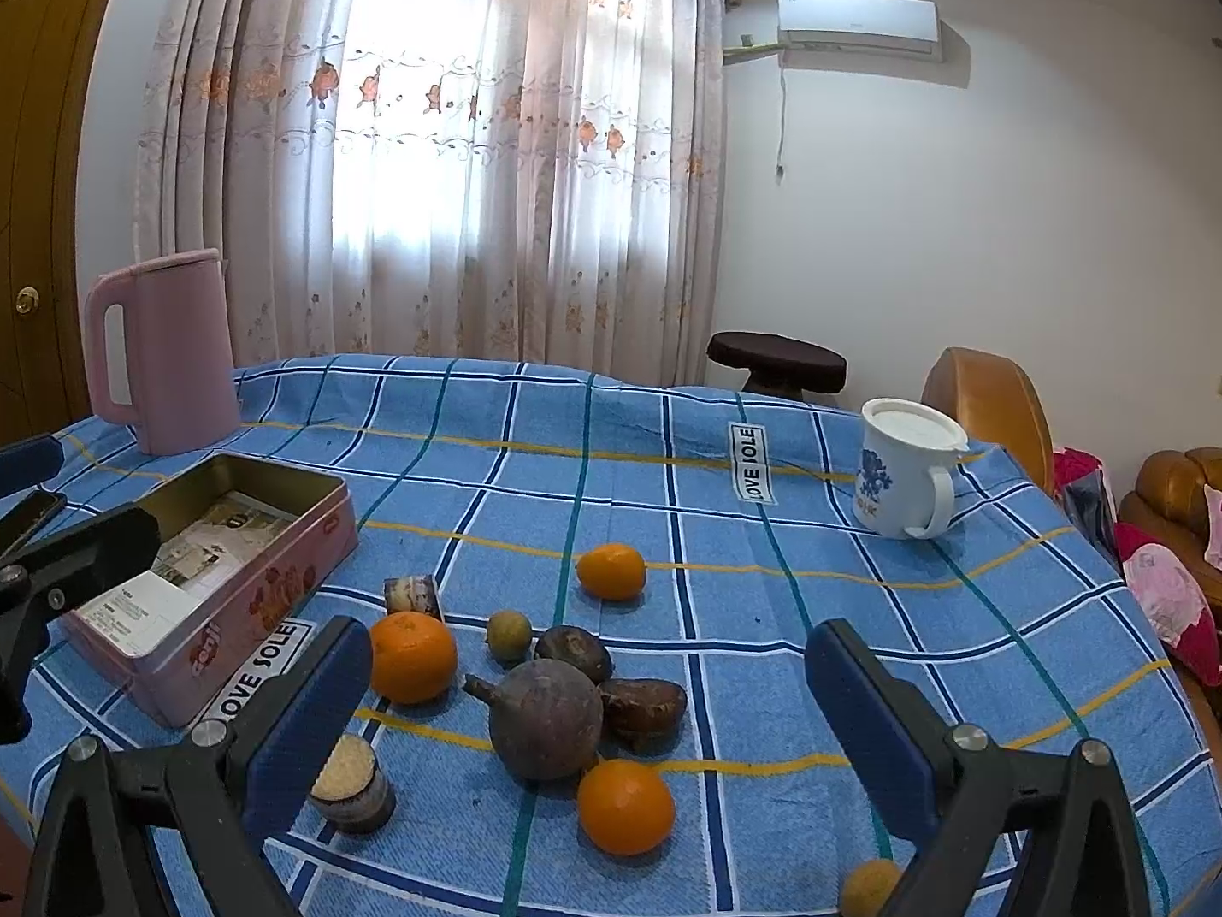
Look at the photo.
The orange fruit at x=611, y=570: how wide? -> 41 mm
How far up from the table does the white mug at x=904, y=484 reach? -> 89 mm
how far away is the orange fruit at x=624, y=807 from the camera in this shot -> 160 mm
